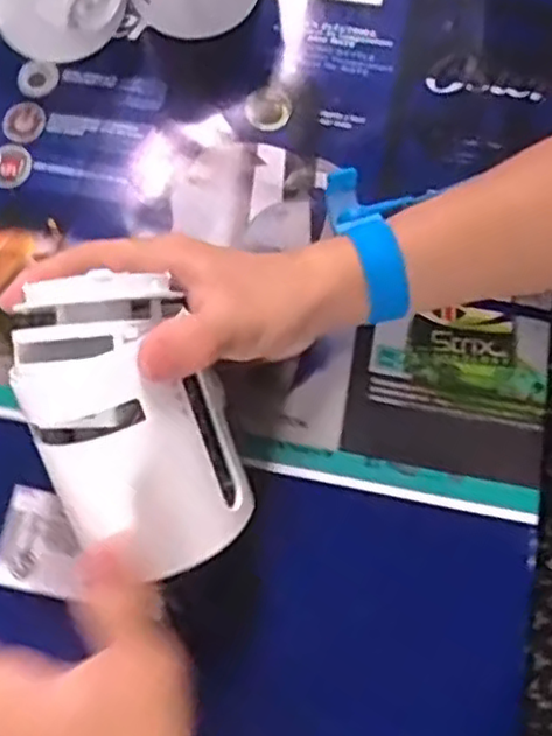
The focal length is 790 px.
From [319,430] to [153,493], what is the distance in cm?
10.9

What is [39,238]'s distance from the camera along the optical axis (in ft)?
1.319

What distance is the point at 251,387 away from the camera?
39.1 cm

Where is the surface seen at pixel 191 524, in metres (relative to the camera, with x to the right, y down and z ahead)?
(-0.033, 0.060, 0.319)

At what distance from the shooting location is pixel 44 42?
396mm

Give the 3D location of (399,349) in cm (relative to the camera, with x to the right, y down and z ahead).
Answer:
(6.1, -1.0, 40.1)

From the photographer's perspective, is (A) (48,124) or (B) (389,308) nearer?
(B) (389,308)

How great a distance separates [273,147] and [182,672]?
0.254 metres

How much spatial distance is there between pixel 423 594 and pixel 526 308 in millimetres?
146

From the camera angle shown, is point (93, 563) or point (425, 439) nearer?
point (93, 563)

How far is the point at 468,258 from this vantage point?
1.266 feet

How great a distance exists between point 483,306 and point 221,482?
0.164m

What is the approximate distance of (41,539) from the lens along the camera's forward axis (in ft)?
1.257

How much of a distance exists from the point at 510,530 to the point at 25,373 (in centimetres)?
23.0

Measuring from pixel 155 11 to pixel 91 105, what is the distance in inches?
2.41

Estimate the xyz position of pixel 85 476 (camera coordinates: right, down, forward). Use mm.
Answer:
(-73, 41, 307)

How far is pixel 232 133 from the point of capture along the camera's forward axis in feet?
1.355

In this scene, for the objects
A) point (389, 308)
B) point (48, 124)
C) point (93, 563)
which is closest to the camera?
point (93, 563)

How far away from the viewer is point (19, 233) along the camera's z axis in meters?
0.403

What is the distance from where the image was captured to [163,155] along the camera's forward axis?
412 millimetres

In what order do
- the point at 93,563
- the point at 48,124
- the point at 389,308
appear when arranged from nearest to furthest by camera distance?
the point at 93,563
the point at 389,308
the point at 48,124

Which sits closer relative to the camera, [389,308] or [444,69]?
[389,308]

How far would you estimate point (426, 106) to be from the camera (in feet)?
1.382
